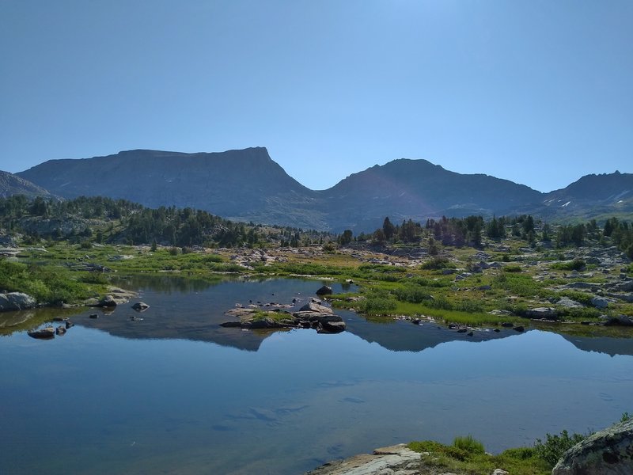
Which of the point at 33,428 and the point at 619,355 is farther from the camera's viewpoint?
the point at 619,355

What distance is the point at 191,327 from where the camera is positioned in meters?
39.6

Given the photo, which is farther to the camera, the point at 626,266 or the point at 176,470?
the point at 626,266

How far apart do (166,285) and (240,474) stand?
5862cm

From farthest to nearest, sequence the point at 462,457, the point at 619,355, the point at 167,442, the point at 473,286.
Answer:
the point at 473,286 → the point at 619,355 → the point at 167,442 → the point at 462,457

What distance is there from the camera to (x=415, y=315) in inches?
1860

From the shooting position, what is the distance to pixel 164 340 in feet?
113

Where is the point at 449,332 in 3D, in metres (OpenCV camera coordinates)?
(12.38, 8.83, 40.22)

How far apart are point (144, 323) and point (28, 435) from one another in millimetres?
22786

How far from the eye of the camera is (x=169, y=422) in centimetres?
1944

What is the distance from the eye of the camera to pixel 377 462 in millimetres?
13922

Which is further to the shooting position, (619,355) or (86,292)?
(86,292)

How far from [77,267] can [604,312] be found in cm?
8071

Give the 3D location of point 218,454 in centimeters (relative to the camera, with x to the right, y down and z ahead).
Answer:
(-380, 841, 1673)

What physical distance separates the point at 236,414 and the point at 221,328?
1950 centimetres

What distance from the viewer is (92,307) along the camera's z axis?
151 ft

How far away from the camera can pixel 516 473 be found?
12805mm

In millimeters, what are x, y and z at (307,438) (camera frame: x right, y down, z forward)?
(-387, 8541, 18328)

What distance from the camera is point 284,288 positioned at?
71.0 meters

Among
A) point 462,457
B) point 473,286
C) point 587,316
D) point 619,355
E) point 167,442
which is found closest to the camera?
point 462,457

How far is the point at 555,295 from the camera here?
5134cm

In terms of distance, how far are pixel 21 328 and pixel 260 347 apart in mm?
20170

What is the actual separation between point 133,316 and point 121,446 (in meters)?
27.7
